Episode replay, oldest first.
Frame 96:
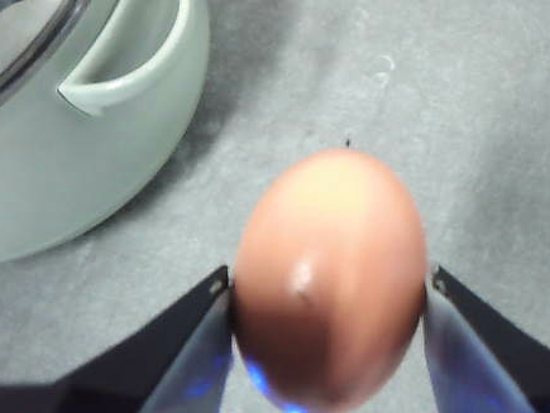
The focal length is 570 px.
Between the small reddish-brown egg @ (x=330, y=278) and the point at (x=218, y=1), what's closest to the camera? the small reddish-brown egg @ (x=330, y=278)
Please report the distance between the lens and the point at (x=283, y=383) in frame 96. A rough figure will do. 11cm
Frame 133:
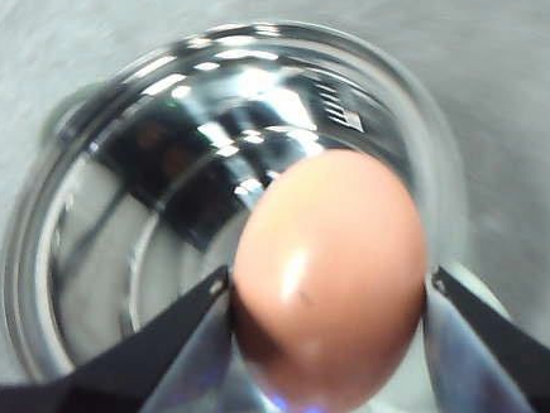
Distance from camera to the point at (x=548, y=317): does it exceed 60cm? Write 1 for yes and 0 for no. 0
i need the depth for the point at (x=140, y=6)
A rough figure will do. 60cm
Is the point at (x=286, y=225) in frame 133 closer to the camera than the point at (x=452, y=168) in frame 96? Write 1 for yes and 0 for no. 1
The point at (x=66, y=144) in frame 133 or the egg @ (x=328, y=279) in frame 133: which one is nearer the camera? the egg @ (x=328, y=279) in frame 133
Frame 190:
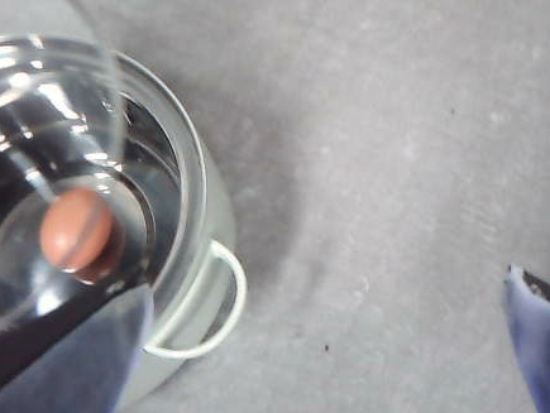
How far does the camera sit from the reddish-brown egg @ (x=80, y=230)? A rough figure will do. 40cm
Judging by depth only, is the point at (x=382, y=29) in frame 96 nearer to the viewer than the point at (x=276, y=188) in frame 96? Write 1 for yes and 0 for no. 0
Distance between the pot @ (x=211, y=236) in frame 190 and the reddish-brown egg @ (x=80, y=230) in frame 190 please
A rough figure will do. 11cm
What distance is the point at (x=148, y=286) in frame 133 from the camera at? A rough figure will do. 39cm
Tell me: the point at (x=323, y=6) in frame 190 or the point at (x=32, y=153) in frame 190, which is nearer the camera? the point at (x=32, y=153) in frame 190
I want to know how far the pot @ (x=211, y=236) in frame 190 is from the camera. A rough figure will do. 35cm
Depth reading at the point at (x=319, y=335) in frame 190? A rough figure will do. 45cm
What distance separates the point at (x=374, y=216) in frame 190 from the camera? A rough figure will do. 48cm
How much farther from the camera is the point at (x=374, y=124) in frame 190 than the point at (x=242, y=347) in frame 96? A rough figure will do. 38cm
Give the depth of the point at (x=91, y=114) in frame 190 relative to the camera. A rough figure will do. 41cm
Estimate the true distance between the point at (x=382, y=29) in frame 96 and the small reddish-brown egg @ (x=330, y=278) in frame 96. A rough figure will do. 28cm
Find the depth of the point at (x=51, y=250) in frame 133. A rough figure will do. 35cm
